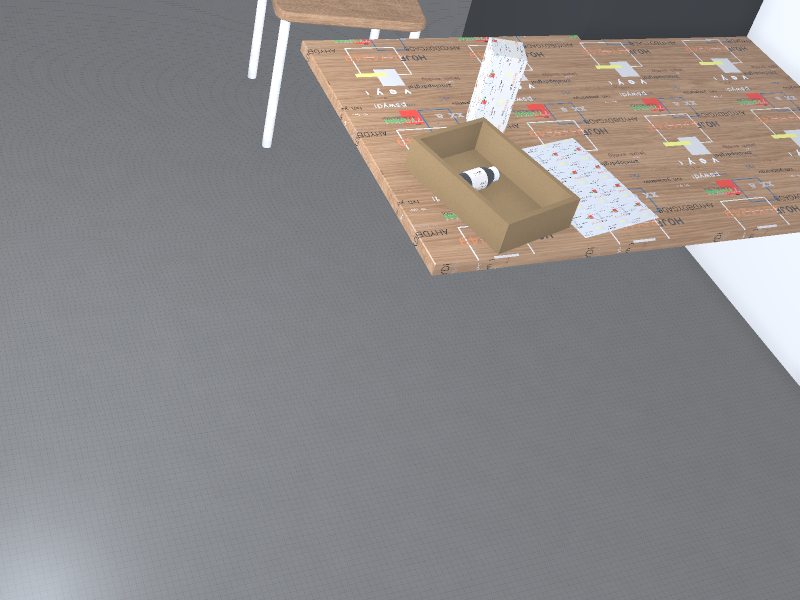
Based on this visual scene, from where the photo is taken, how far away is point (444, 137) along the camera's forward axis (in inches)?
90.42

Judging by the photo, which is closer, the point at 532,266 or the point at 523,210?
the point at 523,210

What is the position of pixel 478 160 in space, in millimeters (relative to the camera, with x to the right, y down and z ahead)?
(167, -297, 2364)

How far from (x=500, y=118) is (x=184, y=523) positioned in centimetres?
109.3

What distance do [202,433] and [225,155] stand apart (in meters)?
1.072

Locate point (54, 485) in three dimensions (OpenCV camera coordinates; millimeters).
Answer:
(-725, 389, 2333)

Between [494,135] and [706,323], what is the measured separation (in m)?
1.169

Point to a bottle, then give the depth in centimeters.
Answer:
[481, 177], 225.1 centimeters

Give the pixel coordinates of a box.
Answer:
(498, 82)

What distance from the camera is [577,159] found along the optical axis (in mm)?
2454

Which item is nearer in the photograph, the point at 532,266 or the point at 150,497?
the point at 150,497

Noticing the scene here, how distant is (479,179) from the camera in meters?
2.248

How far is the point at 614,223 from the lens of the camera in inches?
90.69

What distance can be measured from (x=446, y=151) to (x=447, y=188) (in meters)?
0.156

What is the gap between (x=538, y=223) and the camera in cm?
216.7

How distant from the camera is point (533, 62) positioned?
107.73 inches

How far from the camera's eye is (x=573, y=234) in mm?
2246

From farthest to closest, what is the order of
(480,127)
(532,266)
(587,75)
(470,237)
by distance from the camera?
(532,266), (587,75), (480,127), (470,237)

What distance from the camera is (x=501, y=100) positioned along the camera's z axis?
237.4 cm
